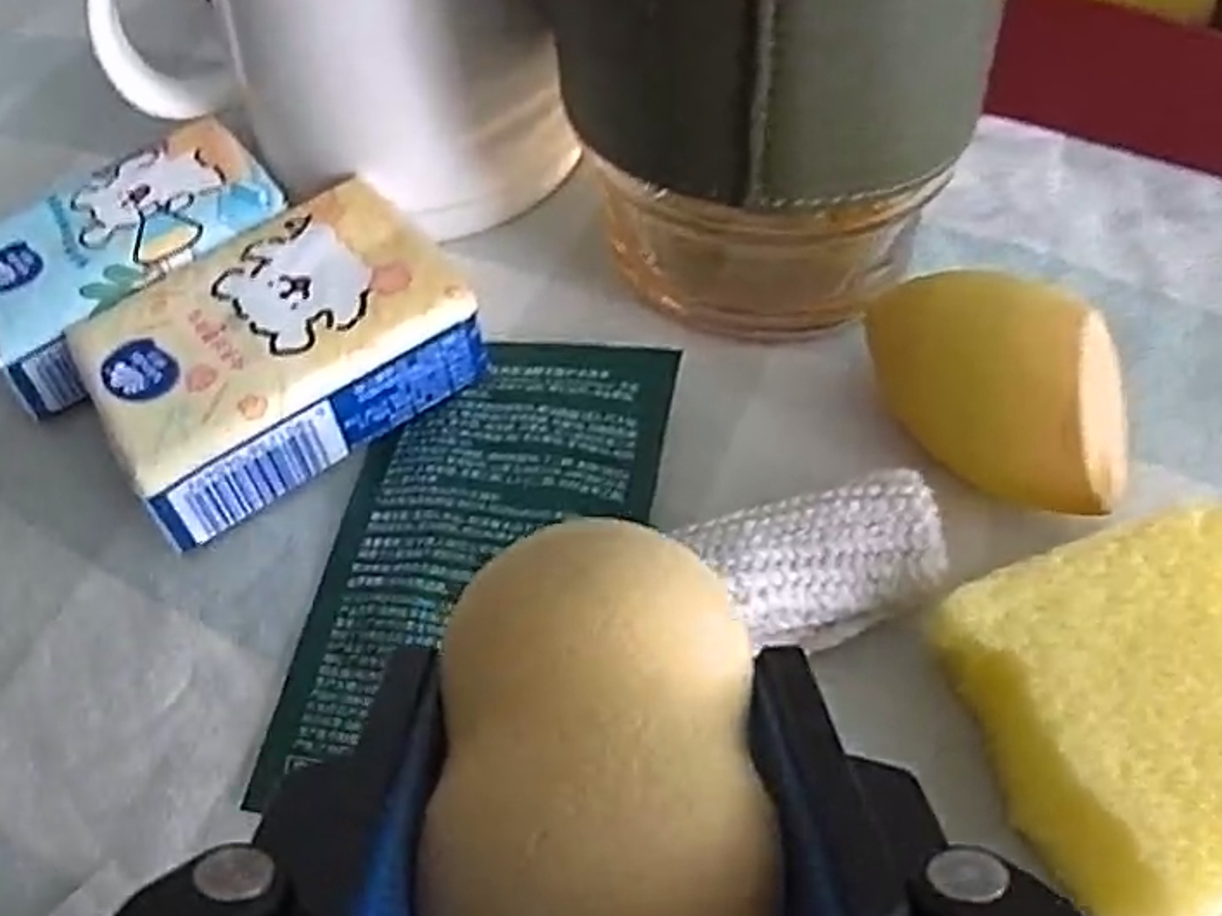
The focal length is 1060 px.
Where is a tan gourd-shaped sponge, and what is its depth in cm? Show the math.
Pixel: (590, 764)
Edge pixels: (439, 775), (757, 775)
Span in the image = 757 - 439 = 318 px
Actual span: about 3.1 cm
Distance = focal length * actual span / span in the image = 1060 * 3.1 / 318 = 10.3 cm
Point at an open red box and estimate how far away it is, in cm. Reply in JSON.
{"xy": [1160, 57], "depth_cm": 22.9}
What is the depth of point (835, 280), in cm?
20.5
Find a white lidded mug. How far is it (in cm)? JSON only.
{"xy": [381, 21], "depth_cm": 19.7}
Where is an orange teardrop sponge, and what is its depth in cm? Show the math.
Pixel: (1005, 384)
Edge pixels: (997, 272), (997, 502)
Span in the image = 502 - 272 = 230 px
Actual span: about 4.0 cm
Distance = focal length * actual span / span in the image = 1060 * 4.0 / 230 = 18.4 cm
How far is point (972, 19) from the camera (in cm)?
15.9
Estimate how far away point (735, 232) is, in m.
0.191
